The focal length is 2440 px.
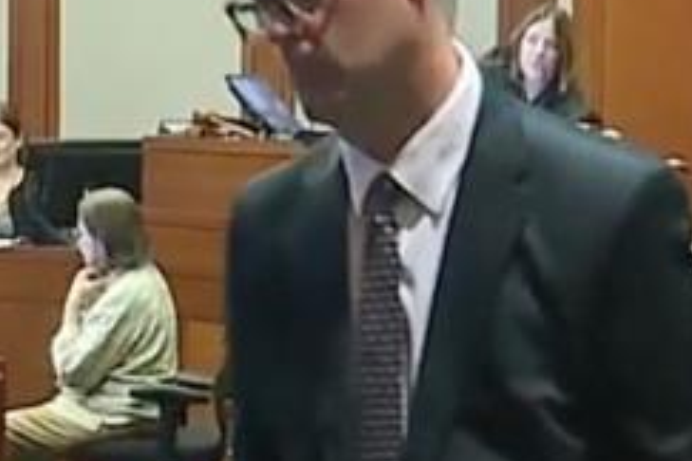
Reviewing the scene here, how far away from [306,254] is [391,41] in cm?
22

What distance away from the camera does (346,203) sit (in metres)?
1.88

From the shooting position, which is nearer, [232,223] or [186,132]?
[232,223]

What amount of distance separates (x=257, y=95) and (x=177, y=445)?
176 cm

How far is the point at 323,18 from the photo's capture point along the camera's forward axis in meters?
1.71

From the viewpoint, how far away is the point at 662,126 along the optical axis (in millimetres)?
8249

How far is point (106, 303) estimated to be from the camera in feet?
22.2

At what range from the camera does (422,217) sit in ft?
5.99

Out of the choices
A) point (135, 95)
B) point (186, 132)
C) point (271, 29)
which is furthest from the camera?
point (135, 95)

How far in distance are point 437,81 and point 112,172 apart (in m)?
6.86

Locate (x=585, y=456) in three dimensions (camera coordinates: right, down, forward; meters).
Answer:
(0.17, 0.16, 1.79)

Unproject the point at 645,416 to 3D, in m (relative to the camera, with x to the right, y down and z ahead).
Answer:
(0.21, 0.13, 1.78)

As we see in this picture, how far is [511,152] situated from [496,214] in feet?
0.17

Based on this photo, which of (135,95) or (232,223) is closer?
(232,223)

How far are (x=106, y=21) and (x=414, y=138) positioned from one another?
30.6 feet

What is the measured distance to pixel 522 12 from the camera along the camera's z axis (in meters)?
10.3

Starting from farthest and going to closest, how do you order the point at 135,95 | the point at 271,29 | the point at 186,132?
the point at 135,95, the point at 186,132, the point at 271,29

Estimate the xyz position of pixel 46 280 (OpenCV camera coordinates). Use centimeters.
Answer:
(-98, 16, 797)

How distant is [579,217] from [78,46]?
371 inches

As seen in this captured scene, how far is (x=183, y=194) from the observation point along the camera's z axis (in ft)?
25.6

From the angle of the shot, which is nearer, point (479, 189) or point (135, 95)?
point (479, 189)

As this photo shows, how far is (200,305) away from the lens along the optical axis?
24.9ft

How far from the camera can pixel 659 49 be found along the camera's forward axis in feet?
27.2
